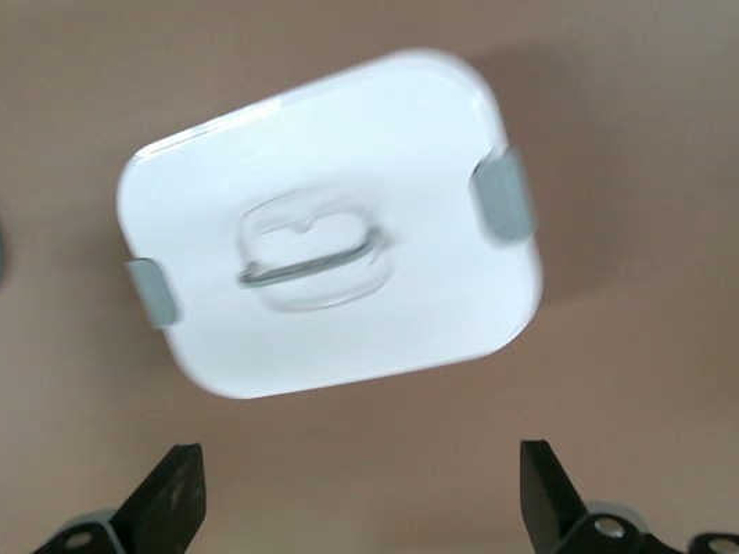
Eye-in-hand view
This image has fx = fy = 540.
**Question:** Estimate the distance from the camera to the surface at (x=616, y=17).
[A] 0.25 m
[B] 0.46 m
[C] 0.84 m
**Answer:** [B] 0.46 m

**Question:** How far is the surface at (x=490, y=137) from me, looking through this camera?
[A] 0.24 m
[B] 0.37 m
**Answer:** [B] 0.37 m

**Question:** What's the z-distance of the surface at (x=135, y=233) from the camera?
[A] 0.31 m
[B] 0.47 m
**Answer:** [B] 0.47 m

